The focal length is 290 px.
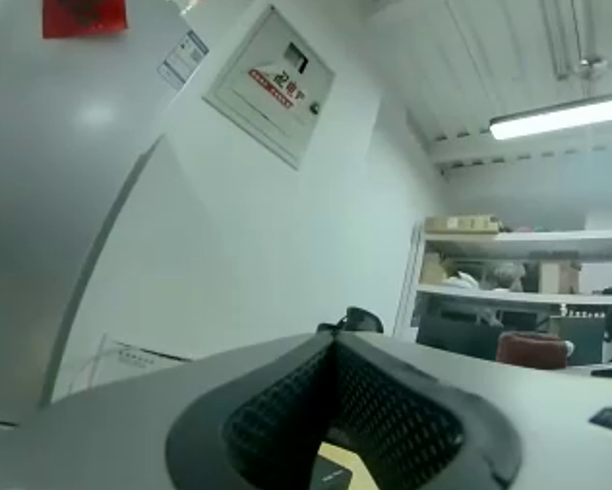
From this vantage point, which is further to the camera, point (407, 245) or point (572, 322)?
point (407, 245)

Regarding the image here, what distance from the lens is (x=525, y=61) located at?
1.40 metres

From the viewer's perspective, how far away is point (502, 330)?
4.853 feet

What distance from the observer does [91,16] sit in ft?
1.13

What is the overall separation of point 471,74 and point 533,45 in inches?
19.70

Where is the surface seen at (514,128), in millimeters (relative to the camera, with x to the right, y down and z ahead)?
(1377, -719, 1535)

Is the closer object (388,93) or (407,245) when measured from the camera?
(388,93)

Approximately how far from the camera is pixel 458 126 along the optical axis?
229.3 cm

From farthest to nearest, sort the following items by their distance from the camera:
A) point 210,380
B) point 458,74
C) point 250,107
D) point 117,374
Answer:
1. point 458,74
2. point 250,107
3. point 117,374
4. point 210,380

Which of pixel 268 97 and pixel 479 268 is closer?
pixel 268 97

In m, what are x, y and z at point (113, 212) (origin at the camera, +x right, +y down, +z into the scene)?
(-0.543, -0.073, 0.757)

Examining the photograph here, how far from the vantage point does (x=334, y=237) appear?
1.36 m

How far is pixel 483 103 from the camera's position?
6.299 feet

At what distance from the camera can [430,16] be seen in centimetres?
137.3

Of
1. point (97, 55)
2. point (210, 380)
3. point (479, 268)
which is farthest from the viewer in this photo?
point (479, 268)

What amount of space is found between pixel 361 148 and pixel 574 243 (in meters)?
1.62

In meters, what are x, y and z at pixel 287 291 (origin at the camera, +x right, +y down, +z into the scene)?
(-0.074, 0.187, 1.195)

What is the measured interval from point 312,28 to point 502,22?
124.0 centimetres

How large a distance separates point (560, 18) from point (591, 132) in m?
1.06

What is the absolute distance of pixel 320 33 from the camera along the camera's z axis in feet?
3.92

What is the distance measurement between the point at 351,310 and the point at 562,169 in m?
2.44

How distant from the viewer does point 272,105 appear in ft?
3.46

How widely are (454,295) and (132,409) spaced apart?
2.36m
